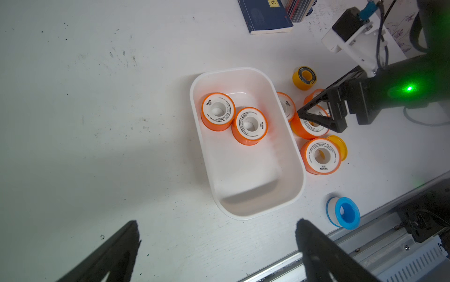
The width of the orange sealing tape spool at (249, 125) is 75 mm.
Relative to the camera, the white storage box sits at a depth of 312 mm.
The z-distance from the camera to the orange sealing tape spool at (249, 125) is 345 mm.
